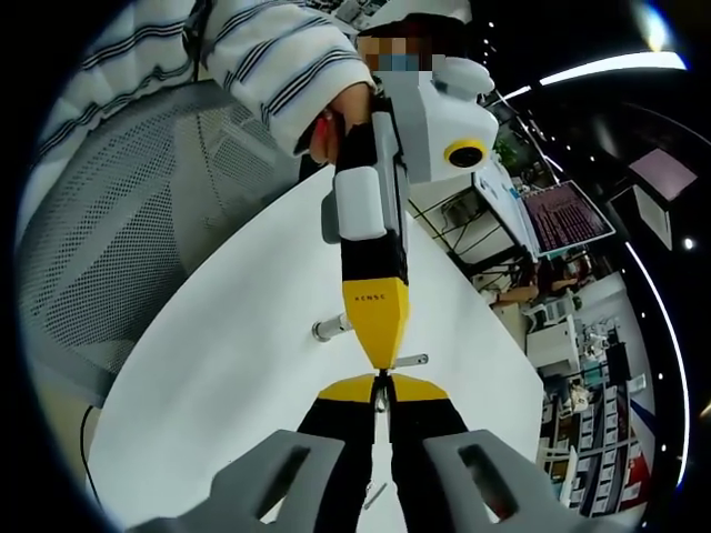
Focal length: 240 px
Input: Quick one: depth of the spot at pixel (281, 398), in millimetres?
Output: 216 mm
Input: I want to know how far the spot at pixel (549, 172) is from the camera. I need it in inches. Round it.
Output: 147 in
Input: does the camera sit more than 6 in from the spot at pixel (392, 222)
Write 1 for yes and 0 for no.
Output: 0
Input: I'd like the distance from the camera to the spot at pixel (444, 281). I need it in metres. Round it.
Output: 0.50 m
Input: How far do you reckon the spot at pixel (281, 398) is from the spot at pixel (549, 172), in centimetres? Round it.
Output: 586 cm
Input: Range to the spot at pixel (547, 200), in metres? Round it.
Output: 0.57 m
